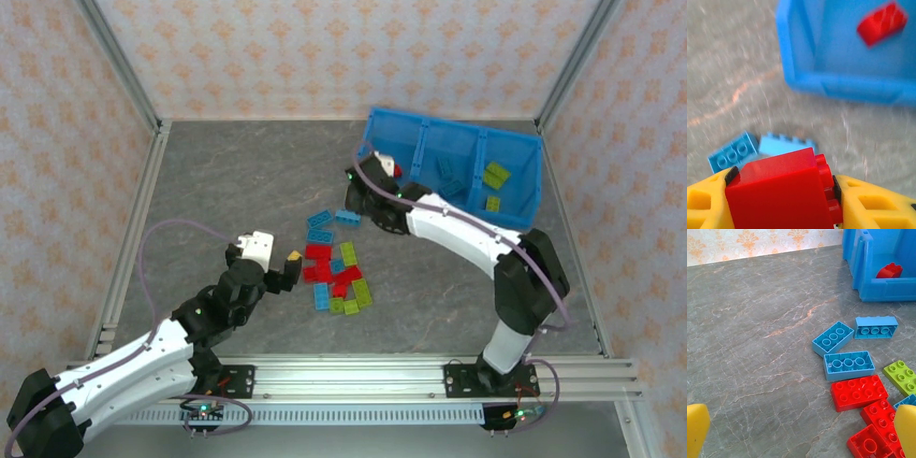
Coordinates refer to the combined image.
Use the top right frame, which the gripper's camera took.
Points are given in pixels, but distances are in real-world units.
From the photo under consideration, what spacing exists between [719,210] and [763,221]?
20 millimetres

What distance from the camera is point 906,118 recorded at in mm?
218

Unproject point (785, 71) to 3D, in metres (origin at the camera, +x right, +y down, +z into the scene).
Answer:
(-0.016, -0.044, 0.189)

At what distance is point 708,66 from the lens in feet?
0.968

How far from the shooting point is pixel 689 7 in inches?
13.24

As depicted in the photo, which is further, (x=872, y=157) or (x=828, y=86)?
(x=872, y=157)

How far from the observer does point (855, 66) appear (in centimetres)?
24.1

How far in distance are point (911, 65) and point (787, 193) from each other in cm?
22.5

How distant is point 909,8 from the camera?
0.242m

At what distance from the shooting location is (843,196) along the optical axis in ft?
0.228

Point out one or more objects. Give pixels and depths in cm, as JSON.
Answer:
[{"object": "red lego brick", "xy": [774, 202], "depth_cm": 7.0}, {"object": "blue bin", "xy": [846, 89], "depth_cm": 19.0}]

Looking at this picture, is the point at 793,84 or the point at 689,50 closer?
the point at 793,84

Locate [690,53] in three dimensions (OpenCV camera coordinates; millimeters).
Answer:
(-194, -107, 311)

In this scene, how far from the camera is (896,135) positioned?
21.6cm

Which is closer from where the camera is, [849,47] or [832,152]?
[832,152]

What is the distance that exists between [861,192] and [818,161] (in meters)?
0.021

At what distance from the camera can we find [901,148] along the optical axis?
21.3cm

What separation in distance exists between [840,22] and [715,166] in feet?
0.839
